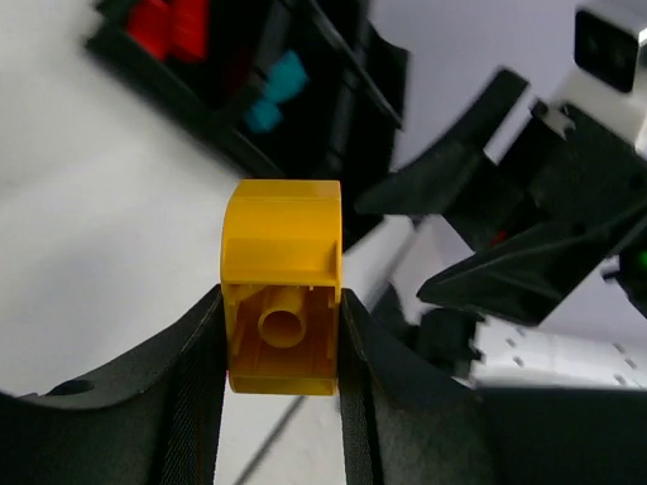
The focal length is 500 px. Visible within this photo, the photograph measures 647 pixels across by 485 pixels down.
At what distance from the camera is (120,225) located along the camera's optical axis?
1.246 ft

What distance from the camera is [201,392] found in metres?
0.10

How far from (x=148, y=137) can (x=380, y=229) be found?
0.42m

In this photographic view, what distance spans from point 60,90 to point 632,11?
0.35m

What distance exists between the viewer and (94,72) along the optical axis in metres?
0.37

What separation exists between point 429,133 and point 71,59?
0.55 m

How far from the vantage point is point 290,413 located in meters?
0.53

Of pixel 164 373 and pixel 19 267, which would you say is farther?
pixel 19 267

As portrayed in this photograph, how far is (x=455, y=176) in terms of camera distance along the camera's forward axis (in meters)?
0.31

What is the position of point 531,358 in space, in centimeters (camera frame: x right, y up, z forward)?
(22.7, -12.6, 54.8)

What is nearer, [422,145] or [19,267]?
[19,267]

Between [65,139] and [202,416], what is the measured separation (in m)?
0.31

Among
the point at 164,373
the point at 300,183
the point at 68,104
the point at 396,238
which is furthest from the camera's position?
the point at 396,238

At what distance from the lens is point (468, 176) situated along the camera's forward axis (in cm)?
31.3

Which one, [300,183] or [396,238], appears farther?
[396,238]

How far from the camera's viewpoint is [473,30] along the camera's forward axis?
68.1 cm

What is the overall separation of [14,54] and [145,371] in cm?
33.3

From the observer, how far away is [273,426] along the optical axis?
505 mm

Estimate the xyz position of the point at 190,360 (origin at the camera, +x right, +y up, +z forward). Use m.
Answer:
(-0.025, -0.022, 0.092)

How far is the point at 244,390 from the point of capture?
14.4 centimetres

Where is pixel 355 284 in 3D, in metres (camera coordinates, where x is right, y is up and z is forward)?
(0.043, -0.057, 0.667)

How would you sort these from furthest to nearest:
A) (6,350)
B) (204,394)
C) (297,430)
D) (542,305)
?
(297,430), (6,350), (542,305), (204,394)

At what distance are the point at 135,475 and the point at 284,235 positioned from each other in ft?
0.25
